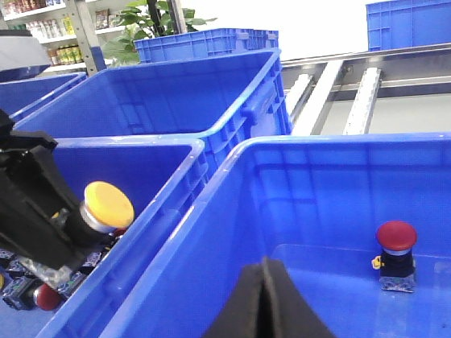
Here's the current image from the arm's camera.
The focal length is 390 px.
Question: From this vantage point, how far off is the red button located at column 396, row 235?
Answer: It's 38 centimetres away.

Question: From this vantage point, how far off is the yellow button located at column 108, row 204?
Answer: It's 28 centimetres away.

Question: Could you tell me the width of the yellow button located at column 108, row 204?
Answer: Roughly 4 centimetres.

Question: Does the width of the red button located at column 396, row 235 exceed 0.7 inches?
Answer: Yes

